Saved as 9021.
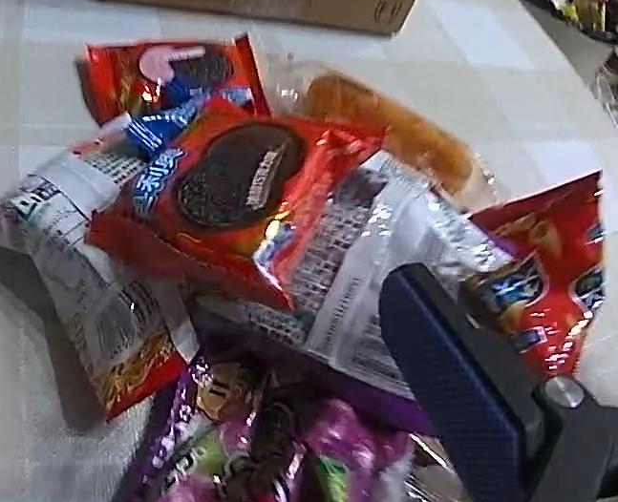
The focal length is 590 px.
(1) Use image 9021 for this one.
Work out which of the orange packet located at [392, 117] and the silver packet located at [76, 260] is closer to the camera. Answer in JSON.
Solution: {"result": "silver packet"}
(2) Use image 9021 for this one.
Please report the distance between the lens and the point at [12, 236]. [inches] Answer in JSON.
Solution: {"result_in": 8.1}
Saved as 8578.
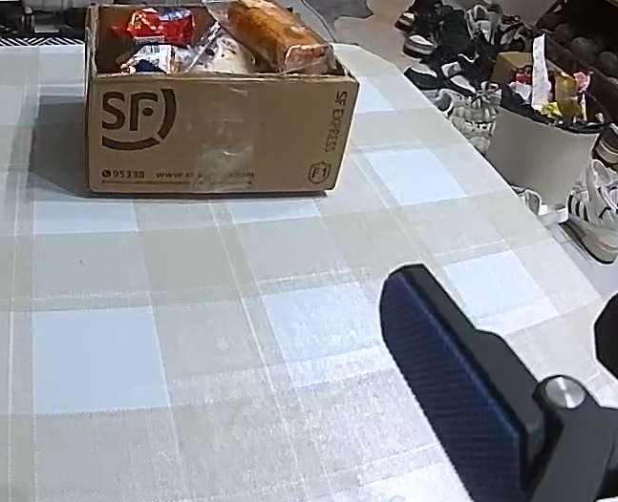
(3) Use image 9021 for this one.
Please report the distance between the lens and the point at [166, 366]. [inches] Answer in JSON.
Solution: {"result_in": 7.5}
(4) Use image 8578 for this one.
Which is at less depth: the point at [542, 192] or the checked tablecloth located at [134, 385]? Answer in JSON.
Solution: {"result": "checked tablecloth located at [134, 385]"}
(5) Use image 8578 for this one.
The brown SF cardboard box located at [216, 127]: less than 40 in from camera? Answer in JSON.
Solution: {"result": true}
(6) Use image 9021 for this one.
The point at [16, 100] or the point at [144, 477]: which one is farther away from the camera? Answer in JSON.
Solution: {"result": "point at [16, 100]"}
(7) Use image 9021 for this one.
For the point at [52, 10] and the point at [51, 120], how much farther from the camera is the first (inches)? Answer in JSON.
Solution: {"result_in": 1.8}
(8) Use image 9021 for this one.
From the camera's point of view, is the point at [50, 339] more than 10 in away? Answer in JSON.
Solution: {"result": false}
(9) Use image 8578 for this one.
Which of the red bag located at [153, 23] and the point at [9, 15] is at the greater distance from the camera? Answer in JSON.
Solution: {"result": "point at [9, 15]"}
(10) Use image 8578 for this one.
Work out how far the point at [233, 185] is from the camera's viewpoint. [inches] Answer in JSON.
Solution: {"result_in": 22.1}
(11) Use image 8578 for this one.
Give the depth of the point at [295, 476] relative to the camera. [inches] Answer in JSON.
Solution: {"result_in": 14.4}
